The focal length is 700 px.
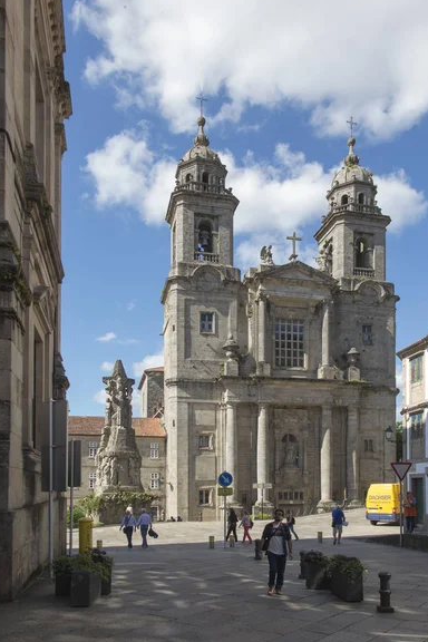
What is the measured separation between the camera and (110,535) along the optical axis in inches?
1166

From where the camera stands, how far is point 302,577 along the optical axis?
1397 centimetres

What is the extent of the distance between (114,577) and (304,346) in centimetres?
3355

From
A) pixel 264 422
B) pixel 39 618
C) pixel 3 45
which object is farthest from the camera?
pixel 264 422

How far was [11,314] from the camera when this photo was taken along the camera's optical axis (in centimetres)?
1048

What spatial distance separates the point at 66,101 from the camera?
21837mm

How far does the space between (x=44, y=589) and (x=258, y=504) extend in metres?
32.0

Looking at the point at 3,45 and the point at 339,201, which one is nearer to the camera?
the point at 3,45

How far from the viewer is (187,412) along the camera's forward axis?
43.6 metres

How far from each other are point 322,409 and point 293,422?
209 cm

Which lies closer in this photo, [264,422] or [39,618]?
[39,618]

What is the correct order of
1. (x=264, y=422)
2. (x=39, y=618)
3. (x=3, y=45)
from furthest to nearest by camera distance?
(x=264, y=422) > (x=3, y=45) > (x=39, y=618)

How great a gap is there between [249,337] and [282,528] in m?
34.2

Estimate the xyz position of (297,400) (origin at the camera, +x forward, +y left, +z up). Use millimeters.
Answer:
(44883, -5318, -5103)

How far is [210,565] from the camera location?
1759 centimetres

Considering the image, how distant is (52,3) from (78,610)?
14348 millimetres

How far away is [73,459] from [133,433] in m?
21.3

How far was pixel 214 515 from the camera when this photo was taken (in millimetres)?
43125

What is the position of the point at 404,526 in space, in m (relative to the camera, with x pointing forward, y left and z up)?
(29.84, -8.09, -8.75)

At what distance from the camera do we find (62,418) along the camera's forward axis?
12691 mm

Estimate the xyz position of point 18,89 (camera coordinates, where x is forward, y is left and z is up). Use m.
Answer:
(12.14, 3.39, 4.01)

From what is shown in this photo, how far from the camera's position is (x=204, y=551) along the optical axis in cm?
2294

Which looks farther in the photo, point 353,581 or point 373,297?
point 373,297
